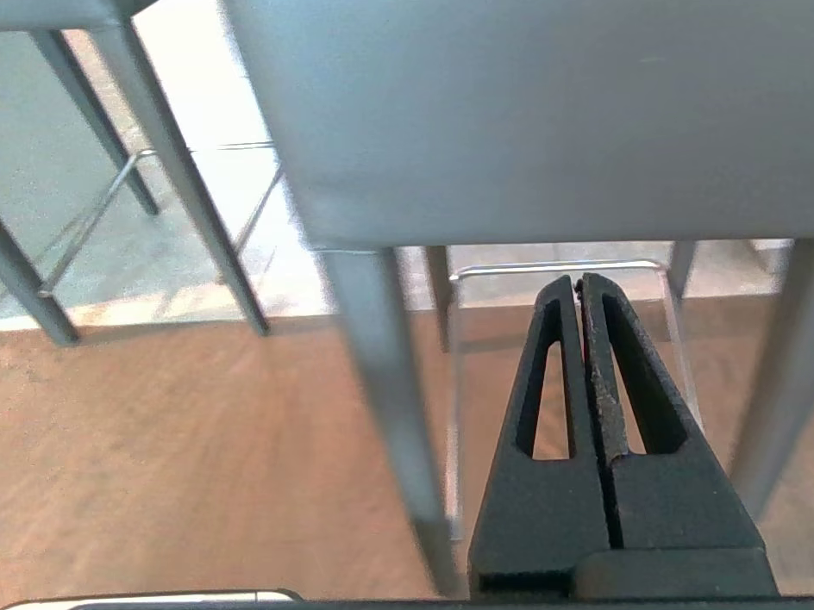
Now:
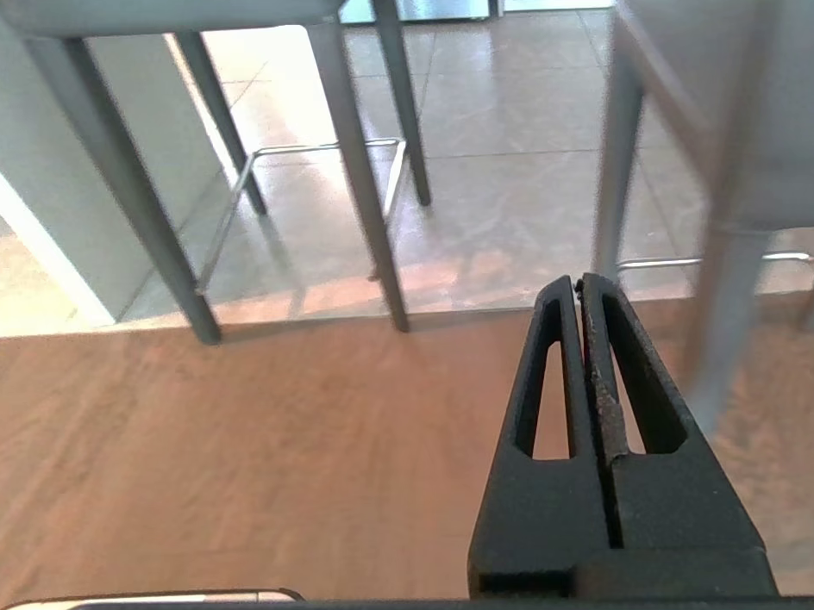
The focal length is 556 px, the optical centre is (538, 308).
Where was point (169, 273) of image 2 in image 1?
[6, 274]
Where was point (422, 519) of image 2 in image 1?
[232, 525]
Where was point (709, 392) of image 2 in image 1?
[392, 409]
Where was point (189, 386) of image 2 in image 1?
[34, 388]
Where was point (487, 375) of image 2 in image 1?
[334, 380]
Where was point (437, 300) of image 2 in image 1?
[302, 304]
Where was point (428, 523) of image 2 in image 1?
[238, 530]
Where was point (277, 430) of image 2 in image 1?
[111, 433]
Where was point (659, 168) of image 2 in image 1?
hidden
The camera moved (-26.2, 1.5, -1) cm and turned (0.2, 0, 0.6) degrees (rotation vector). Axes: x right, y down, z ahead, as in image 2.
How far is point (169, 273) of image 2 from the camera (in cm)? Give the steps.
Match in image 1: (6, 274)
Lens distortion: too large to triangulate
Estimated depth ≈ 89.0 cm
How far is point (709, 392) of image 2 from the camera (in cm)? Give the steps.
Match in image 1: (392, 409)
Lens distortion: small
Corrected for the turn = (392, 409) rotated by (-0.2, 0, -0.6) degrees = (393, 413)
Disparity in x = 393 - 709 = -316 px
Pixels from centre = 393 - 538 = -145 px
Depth = (focal length * move right - pixels from centre * move ahead) / disparity = (556 * (-26.2) - (-145) * (-1)) / (-316) = (-14567.2 - 145) / (-316) = -14712.2 / (-316) = 46.6 cm
